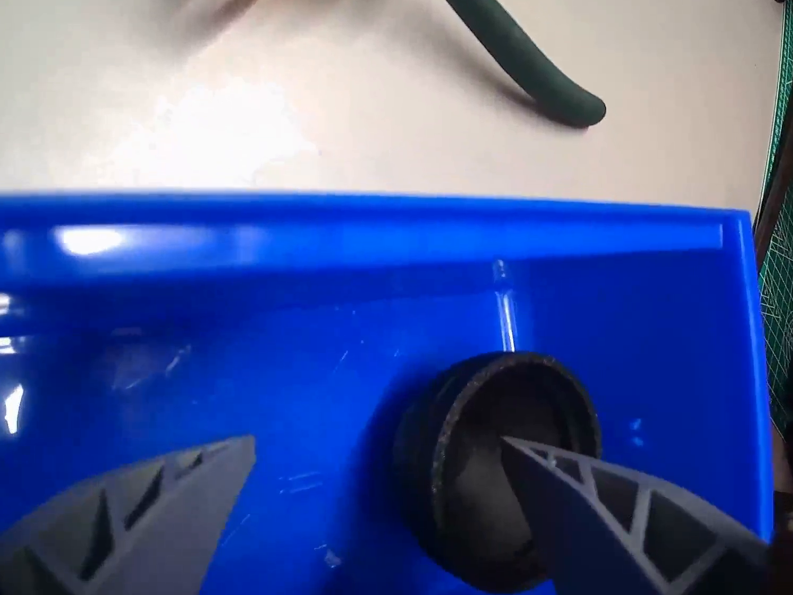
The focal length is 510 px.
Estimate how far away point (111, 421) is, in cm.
10.9
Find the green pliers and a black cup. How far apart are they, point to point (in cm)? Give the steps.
Green pliers: pixel (476, 0), depth ≈ 14.5 cm
Black cup: pixel (472, 430), depth ≈ 14.1 cm
Gap across the image ≈ 12.4 cm
Depth gap = 14.5 - 14.1 = 0.4 cm
Distance = √(gap across the image² + depth gap²) = √(12.4² + 0.4²) = 12.4 cm
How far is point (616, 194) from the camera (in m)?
0.21
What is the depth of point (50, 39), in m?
0.11
